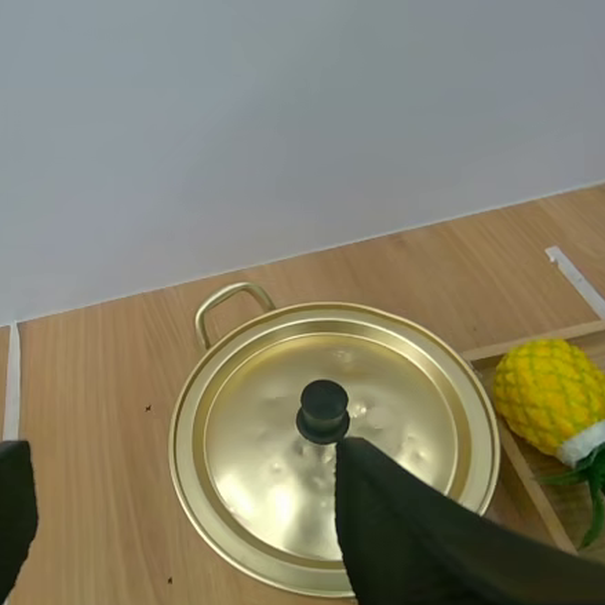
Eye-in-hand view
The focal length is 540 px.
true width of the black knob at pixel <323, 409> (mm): 24
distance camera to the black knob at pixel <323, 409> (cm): 26.0
